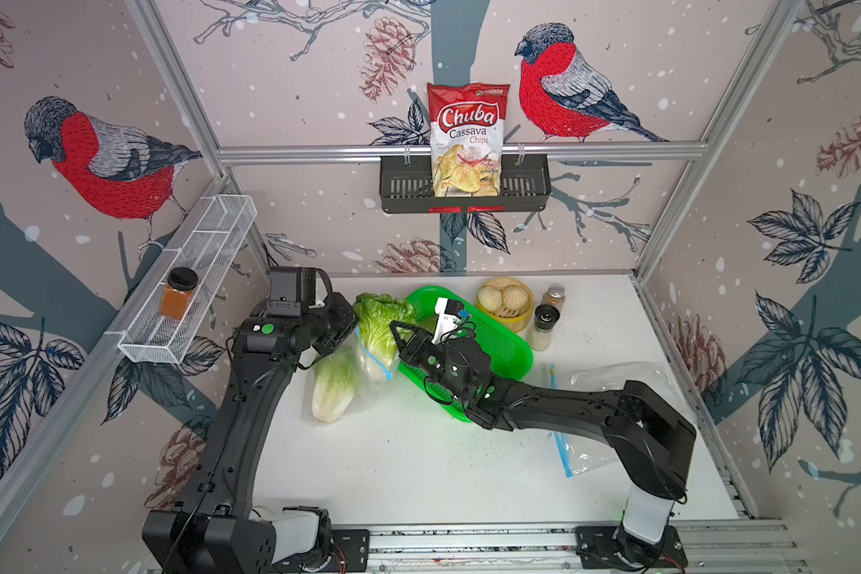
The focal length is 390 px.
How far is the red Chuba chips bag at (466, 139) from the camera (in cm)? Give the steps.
Actual size: about 16.7 cm
Edges: (429, 139), (503, 139)
Size in the image = 503 - 429 = 74 px
Distance = focal length * actual size / size in the image = 390 * 16.7 / 74 = 88.0 cm
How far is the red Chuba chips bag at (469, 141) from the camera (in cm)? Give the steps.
Actual size: about 24.5 cm
Edges: (469, 85), (469, 197)
Size in the image = 197 - 85 = 112 px
Distance = focal length * actual size / size in the image = 390 * 24.5 / 112 = 85.3 cm
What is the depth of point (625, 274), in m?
1.257
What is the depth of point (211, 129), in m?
0.901
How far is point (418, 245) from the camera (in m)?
1.216
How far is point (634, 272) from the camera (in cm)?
127.1
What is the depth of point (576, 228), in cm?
118.6
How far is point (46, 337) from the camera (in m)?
0.563
